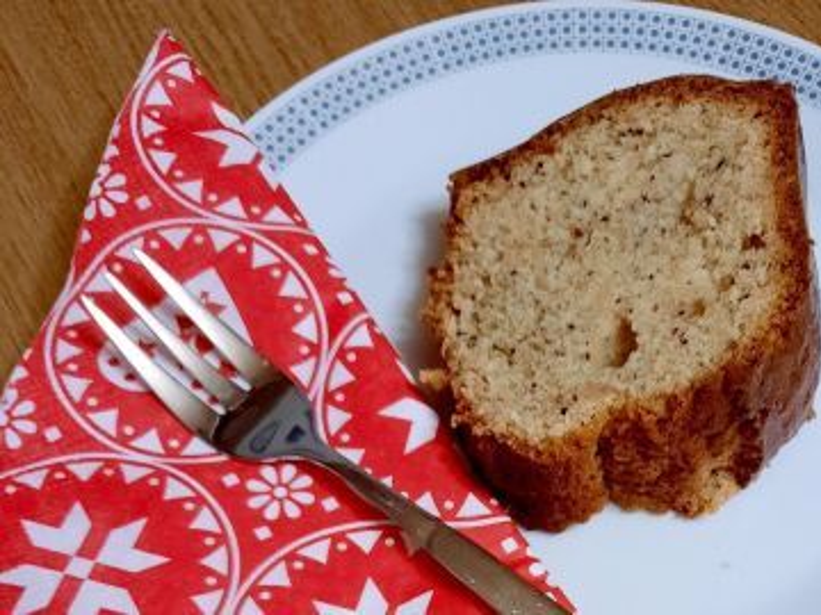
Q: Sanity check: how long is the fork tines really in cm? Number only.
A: 3.6
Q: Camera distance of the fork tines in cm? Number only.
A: 39.3
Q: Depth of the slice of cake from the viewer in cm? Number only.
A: 39.8
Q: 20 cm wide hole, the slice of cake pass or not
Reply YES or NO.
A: YES.
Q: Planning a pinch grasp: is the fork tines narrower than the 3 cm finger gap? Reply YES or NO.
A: YES.
